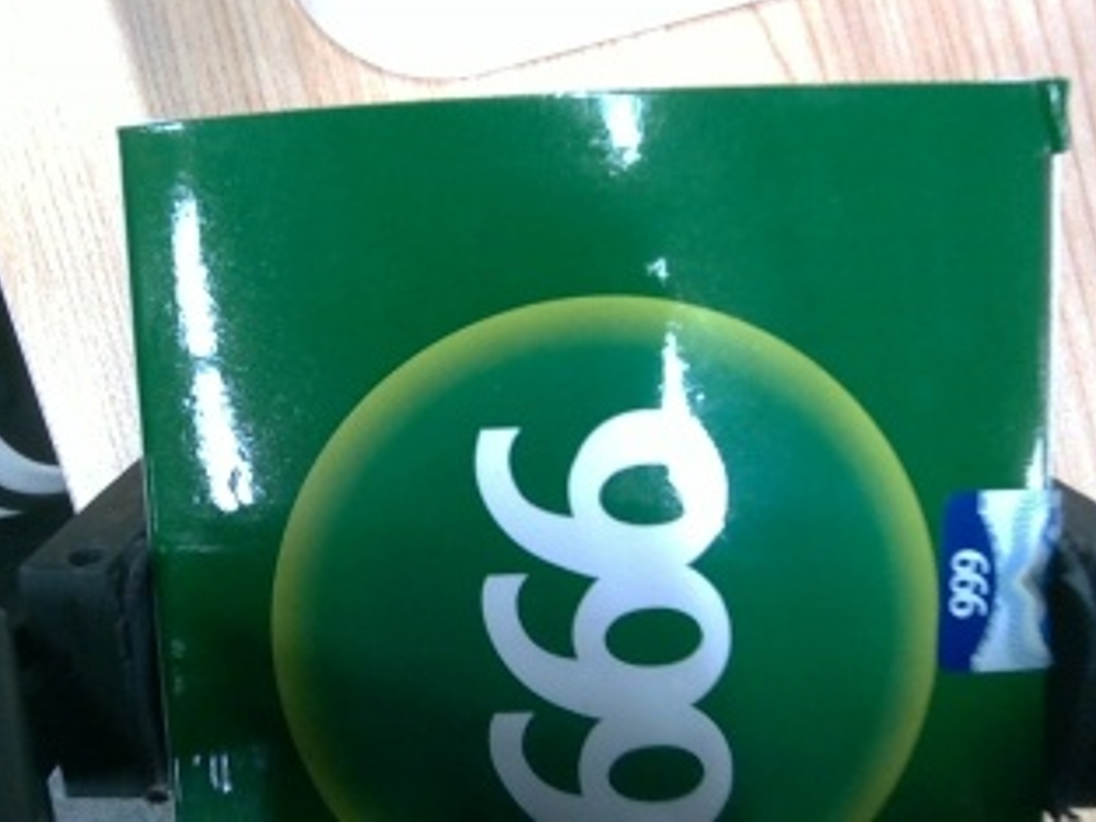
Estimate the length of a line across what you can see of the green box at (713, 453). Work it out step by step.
True size ≈ 7.9 cm
Edges: (145, 462), (1045, 449)
Apparent size = √((1045 - 145)² + (462 - 449)²) = 900 px
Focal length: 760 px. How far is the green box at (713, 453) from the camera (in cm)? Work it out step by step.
Distance from the camera = focal length × true size / apparent size = 760 × 7.9 / 900 = 6.7 cm
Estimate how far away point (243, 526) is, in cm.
6.7
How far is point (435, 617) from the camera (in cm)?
6.7
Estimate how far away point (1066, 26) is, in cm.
13.5
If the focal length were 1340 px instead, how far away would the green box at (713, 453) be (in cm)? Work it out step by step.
Distance from the camera = focal length × true size / apparent size = 1340 × 7.9 / 900 = 11.8 cm
